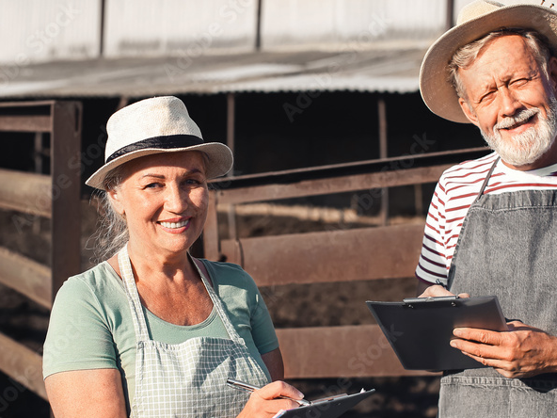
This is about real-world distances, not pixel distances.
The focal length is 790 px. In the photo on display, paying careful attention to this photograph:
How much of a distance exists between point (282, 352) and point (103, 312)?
160 cm

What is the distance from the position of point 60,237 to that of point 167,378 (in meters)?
1.67

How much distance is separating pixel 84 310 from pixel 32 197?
1.99 m

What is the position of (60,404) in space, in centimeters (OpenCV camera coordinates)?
(-53, 47, 190)

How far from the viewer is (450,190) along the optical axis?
101 inches

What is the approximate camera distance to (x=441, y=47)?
249 cm

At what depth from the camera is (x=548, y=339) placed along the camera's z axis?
6.70 ft

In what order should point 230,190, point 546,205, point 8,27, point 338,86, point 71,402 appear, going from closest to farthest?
point 71,402
point 546,205
point 230,190
point 338,86
point 8,27

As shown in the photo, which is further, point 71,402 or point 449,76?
point 449,76

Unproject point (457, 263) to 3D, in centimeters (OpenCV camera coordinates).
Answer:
(56, 17, 247)

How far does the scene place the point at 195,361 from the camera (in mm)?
2057

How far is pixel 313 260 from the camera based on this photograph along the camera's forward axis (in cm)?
341

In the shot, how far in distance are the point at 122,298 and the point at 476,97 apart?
1.22 meters

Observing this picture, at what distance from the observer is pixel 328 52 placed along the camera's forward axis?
55.4 feet

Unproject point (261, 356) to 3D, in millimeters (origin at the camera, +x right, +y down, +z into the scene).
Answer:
(-51, 433, 2318)

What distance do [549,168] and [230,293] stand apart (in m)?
1.03

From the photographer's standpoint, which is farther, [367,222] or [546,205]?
[367,222]

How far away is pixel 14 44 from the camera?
21615mm

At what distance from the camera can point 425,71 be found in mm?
2621

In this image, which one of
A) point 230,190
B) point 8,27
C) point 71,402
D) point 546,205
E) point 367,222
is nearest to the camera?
point 71,402

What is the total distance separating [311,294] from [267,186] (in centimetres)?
619

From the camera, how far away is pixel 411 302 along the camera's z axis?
2.01 metres

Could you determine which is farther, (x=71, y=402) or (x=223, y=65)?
(x=223, y=65)
